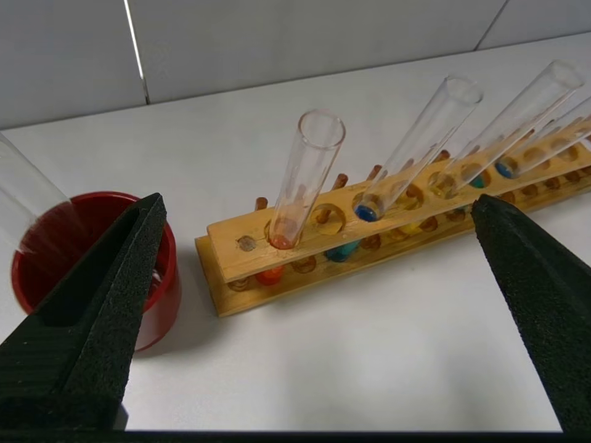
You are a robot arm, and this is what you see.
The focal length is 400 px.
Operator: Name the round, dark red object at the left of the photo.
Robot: It is a red cup or similar cylindrical container.
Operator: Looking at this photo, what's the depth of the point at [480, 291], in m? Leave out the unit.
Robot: 0.337
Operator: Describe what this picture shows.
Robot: Two dark gripper fingers are over a white surface with a wooden rack of clear test tubes and colored balls, next to a red container with a clear tube in it.
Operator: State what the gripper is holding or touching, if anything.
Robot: The gripper does not appear to be holding anything, as its fingers are wide apart with nothing gripped between them.
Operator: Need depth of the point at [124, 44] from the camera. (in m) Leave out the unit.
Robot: 0.314
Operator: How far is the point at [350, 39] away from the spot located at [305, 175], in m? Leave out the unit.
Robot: 0.292
